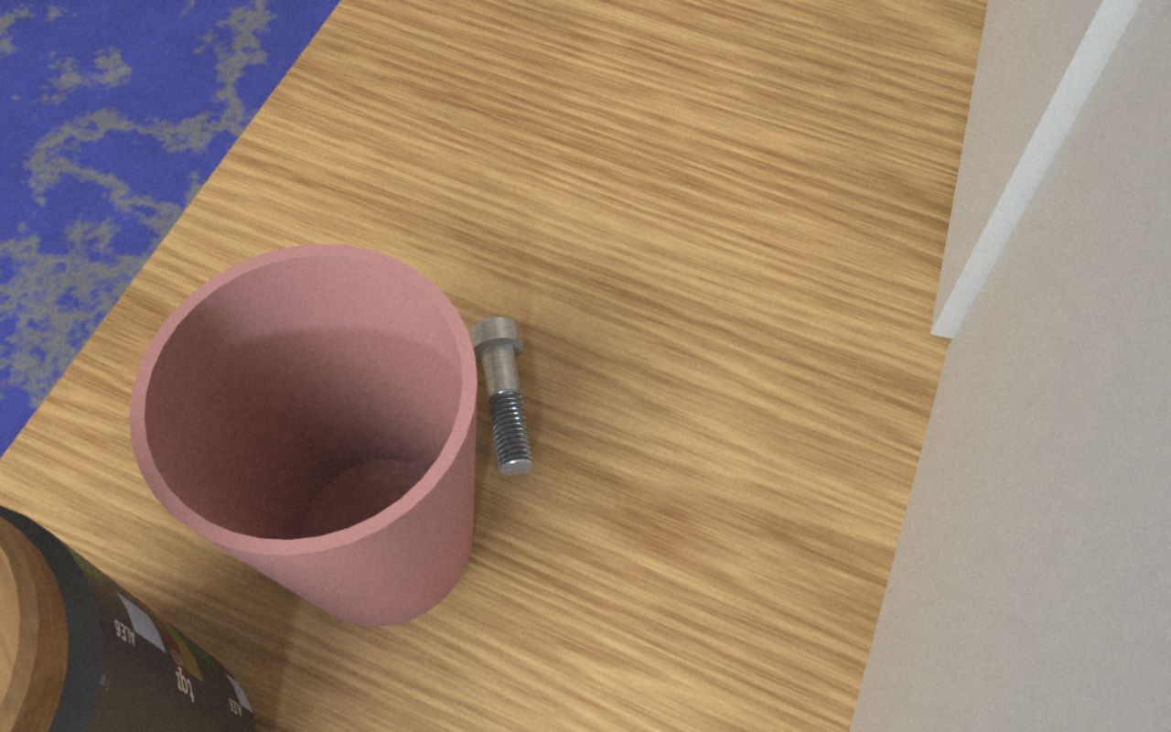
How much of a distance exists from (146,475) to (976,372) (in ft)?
0.607

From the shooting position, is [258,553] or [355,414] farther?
[355,414]

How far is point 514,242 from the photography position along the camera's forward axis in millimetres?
355

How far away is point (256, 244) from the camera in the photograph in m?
0.356

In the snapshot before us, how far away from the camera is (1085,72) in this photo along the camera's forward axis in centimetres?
23.4

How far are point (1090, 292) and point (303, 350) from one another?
0.568 feet

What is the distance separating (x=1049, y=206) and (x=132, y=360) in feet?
0.839

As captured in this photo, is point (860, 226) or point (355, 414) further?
point (860, 226)

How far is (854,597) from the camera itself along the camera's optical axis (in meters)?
0.301

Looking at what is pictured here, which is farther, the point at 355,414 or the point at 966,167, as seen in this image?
the point at 966,167

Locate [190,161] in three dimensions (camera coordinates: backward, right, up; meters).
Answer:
(-1.282, -0.448, 0.232)

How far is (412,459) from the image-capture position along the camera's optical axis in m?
0.314

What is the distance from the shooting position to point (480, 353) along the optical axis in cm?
32.7

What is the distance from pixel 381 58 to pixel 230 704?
226 millimetres

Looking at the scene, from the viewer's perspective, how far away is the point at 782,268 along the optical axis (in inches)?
13.73

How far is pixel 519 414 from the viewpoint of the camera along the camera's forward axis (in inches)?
12.43

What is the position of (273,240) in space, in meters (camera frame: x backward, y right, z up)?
(-0.357, -0.098, 0.040)
